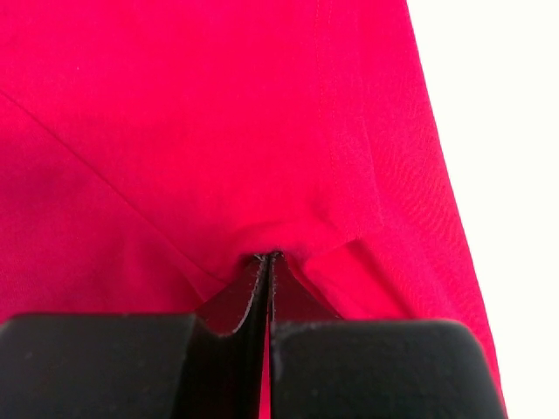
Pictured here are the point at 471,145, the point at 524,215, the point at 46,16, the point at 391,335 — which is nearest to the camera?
the point at 391,335

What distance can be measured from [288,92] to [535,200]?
186mm

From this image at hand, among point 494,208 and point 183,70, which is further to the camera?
point 494,208

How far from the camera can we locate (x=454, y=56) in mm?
176

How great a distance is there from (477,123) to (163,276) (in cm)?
18.2

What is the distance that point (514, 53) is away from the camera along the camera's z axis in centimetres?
19.3

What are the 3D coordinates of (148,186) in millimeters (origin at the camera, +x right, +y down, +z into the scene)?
(-52, -10, 130)

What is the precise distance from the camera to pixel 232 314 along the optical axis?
0.077m

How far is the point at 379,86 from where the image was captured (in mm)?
143

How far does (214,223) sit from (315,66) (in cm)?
7.5

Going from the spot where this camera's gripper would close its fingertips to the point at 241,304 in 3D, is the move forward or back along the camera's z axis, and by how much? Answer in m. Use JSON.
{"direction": "back", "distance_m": 0.063}

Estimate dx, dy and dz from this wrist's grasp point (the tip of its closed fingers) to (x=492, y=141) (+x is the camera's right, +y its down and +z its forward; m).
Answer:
(0.128, -0.065, 0.048)

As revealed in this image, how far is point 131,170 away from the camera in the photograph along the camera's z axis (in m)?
0.129

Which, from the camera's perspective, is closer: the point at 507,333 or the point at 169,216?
the point at 169,216

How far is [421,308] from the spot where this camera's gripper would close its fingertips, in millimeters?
71

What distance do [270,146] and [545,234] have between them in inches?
8.20

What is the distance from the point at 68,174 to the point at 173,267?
5.3cm

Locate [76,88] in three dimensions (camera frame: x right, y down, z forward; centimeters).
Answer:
(-7.7, -4.6, 12.4)

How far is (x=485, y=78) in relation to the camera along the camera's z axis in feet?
0.612

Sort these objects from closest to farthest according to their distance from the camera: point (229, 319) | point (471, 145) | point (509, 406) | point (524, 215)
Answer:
1. point (229, 319)
2. point (471, 145)
3. point (524, 215)
4. point (509, 406)

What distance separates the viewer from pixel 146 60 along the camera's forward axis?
0.423 ft

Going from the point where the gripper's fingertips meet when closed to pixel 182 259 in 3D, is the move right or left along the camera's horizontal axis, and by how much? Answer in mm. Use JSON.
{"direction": "left", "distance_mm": 33}

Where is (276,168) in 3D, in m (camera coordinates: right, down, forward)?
(-0.004, -0.018, 0.138)

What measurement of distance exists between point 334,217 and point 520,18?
0.547 feet

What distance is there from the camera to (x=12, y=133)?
0.399 feet

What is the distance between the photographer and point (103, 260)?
0.431ft

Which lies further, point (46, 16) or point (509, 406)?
point (509, 406)
